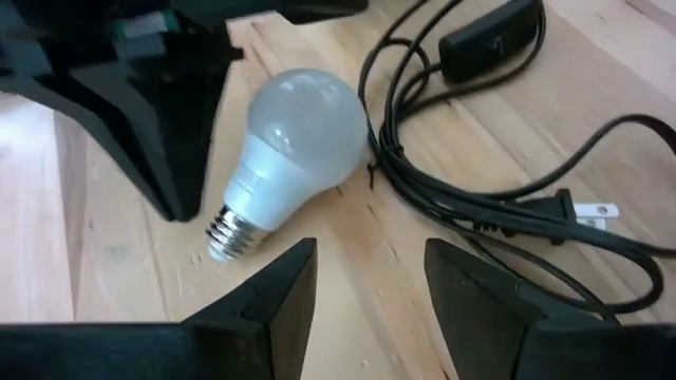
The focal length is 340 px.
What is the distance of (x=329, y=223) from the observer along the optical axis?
0.568 ft

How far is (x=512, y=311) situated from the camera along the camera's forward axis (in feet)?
0.203

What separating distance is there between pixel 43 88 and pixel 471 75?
0.196m

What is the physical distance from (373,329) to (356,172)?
7.9cm

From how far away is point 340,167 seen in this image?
0.478 ft

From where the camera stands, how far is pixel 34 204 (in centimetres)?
20.8

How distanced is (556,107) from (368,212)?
0.382ft

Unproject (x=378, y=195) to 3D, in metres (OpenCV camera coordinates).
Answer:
(0.019, 0.001, 0.176)

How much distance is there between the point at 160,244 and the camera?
183mm

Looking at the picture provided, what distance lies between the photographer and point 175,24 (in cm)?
11.2

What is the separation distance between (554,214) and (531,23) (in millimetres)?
116

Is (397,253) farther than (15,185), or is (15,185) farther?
(15,185)

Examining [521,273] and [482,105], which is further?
[482,105]

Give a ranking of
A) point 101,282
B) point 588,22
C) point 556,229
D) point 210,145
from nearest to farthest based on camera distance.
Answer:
point 556,229
point 210,145
point 101,282
point 588,22

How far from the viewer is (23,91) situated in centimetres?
12.3

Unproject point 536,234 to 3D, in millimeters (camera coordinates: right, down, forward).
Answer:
(83, 18, 144)

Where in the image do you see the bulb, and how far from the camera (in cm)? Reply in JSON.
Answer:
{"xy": [297, 138], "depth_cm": 13.6}

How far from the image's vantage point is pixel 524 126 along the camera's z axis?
18.0 centimetres
